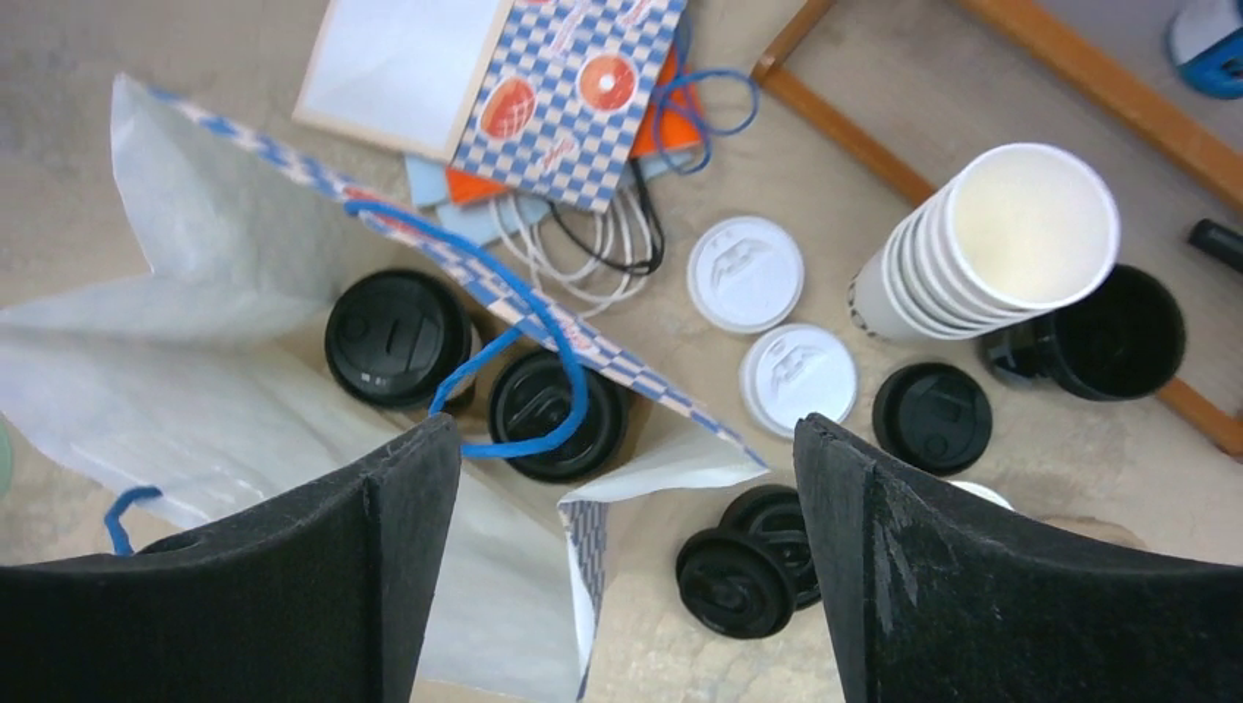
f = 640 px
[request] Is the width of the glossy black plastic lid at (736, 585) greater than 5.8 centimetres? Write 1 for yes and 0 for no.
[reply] 1
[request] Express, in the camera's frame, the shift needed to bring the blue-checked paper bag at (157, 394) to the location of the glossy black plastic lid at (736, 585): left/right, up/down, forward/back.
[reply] right 29.4 centimetres; down 13.9 centimetres; forward 14.3 centimetres
